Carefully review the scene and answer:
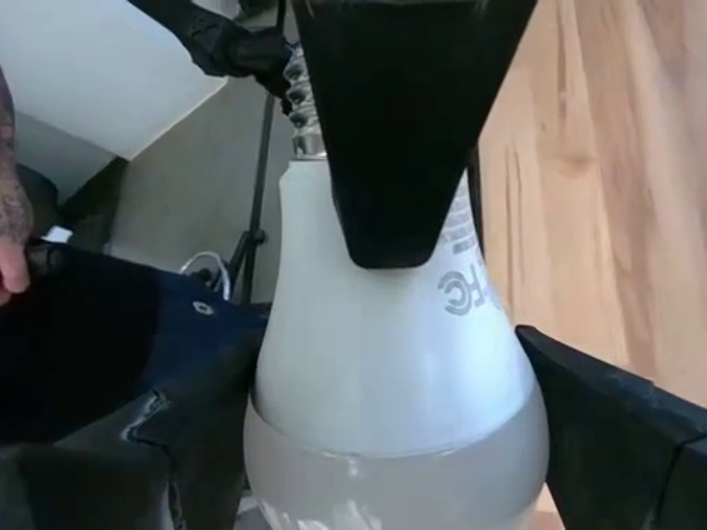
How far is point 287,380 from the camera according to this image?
0.08 m

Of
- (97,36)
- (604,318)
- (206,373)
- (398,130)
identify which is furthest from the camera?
(97,36)

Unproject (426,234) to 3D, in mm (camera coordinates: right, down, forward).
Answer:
(10, -4, 68)

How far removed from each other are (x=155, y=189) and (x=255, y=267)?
132.6 centimetres

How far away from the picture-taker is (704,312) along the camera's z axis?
0.29m

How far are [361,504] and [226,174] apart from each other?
246.3 centimetres

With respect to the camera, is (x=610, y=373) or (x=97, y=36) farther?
(x=97, y=36)

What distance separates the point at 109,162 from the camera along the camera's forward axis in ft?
10.33

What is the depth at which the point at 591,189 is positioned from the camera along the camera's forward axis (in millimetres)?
360

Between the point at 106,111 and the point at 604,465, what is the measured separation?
327.7 cm

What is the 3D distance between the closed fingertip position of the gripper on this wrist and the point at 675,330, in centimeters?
26.8

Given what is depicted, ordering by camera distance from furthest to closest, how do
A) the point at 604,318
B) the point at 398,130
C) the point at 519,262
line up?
the point at 519,262, the point at 604,318, the point at 398,130

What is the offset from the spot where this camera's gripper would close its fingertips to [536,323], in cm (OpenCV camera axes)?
(12.8, 2.4, 24.8)

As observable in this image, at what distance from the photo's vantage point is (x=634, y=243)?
328 millimetres

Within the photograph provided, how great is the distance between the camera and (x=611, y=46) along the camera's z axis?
382 mm

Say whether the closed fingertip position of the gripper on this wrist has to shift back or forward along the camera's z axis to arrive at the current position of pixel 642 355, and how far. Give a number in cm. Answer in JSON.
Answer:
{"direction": "forward", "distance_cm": 19.6}

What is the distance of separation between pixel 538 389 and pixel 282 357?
46 millimetres

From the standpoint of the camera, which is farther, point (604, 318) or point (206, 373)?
point (604, 318)

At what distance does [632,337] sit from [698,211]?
3.58 inches

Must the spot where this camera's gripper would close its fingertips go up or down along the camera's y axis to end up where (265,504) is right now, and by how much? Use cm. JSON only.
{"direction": "down", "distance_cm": 2.2}

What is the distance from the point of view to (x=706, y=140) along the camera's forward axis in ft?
1.04

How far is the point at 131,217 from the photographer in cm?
309.2

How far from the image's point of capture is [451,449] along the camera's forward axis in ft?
0.24

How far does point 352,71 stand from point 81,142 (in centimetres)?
343.7

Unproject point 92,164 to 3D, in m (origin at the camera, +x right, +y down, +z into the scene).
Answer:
(-1.715, -0.661, 3.082)

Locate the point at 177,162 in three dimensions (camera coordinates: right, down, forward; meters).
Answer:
(-1.063, -0.617, 2.856)

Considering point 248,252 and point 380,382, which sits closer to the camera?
point 380,382
